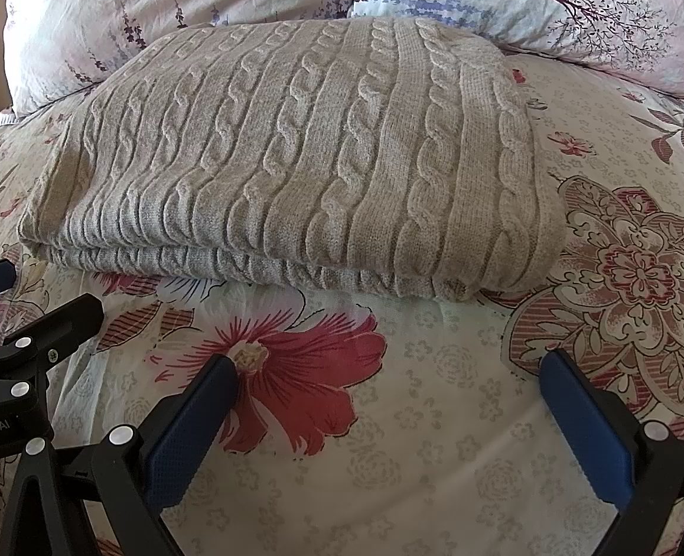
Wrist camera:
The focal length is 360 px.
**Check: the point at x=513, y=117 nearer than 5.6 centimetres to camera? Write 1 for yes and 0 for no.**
0

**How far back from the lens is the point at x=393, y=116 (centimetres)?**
Close to 12.2 centimetres.

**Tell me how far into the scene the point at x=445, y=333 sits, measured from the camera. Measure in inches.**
It's about 4.6 inches away.

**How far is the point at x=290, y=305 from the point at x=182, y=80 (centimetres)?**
That's roughly 12.0 centimetres.

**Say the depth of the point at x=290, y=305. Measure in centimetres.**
I'd say 13.2 centimetres.

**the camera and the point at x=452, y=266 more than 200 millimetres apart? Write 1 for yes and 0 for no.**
0

